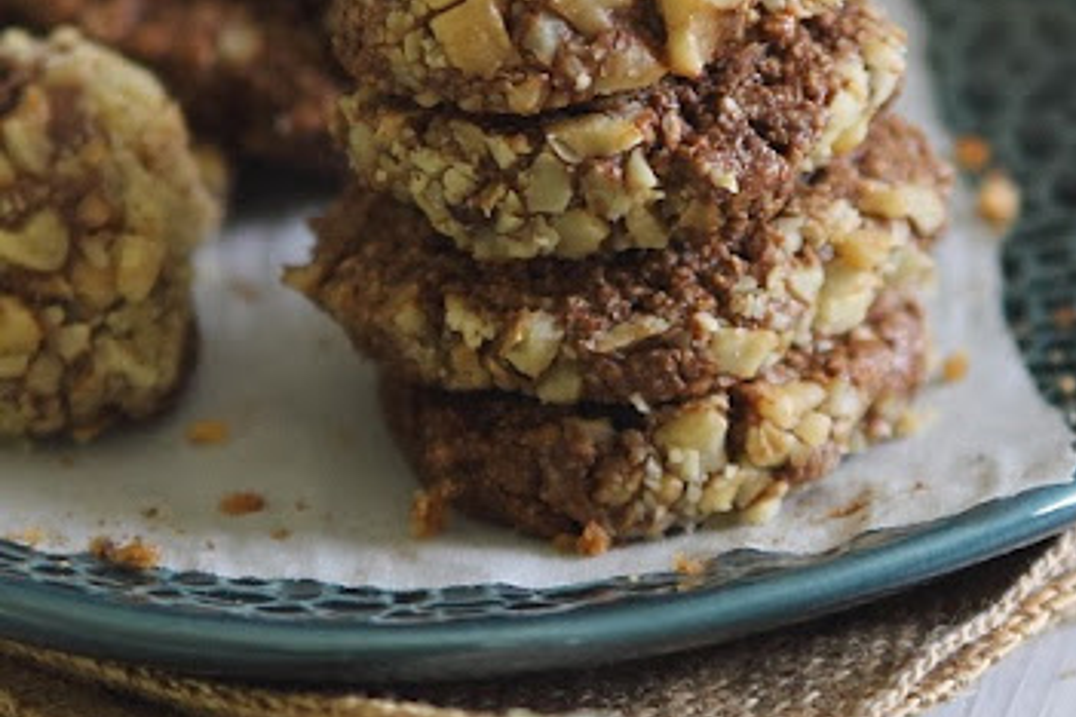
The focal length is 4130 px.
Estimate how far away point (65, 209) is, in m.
0.41
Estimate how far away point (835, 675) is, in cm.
38.8
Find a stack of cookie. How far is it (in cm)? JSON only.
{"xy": [629, 166], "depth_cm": 37.9}
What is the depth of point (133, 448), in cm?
41.1
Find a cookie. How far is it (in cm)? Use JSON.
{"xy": [633, 289], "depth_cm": 38.8}
